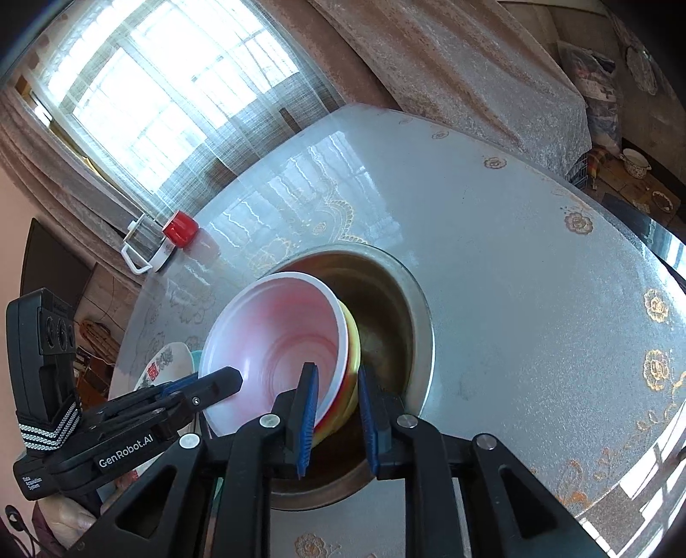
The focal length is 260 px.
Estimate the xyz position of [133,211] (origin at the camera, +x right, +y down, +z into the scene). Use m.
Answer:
(-0.962, -0.417, 0.921)

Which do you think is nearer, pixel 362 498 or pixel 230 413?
pixel 362 498

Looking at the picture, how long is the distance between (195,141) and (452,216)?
1154 millimetres

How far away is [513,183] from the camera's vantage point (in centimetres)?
19.2

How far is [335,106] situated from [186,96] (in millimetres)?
639

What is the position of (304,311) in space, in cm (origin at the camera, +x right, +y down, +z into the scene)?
(-2.2, 0.8, 17.5)

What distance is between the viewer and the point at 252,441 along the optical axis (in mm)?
68

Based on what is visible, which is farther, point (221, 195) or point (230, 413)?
point (221, 195)

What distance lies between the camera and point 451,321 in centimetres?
16.5

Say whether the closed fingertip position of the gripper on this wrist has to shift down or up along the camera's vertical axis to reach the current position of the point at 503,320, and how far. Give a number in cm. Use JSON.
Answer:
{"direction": "up", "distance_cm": 2.3}

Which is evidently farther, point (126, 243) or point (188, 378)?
point (126, 243)

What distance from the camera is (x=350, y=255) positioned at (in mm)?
169

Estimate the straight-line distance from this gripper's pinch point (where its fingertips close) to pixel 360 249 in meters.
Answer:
0.079

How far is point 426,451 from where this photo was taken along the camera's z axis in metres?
0.062

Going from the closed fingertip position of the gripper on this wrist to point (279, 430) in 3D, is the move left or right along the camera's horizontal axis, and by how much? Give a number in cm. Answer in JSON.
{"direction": "left", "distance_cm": 1.9}

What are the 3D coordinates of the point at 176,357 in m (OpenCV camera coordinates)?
(-0.180, 0.065, 0.251)

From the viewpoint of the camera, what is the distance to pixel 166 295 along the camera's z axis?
533 mm

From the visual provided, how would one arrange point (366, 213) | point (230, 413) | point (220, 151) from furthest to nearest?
point (220, 151), point (366, 213), point (230, 413)

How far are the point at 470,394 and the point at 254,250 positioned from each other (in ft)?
1.124

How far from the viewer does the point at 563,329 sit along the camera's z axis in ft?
0.384

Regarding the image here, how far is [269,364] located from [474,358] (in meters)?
0.142

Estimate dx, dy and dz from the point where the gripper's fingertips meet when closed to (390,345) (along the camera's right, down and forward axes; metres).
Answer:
(0.032, -0.009, 0.029)

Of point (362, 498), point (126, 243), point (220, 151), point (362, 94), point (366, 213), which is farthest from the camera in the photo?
point (220, 151)

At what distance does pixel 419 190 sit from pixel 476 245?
0.105 metres

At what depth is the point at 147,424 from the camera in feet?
0.284

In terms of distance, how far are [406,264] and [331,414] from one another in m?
0.144

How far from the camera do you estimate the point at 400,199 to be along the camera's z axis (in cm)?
26.3
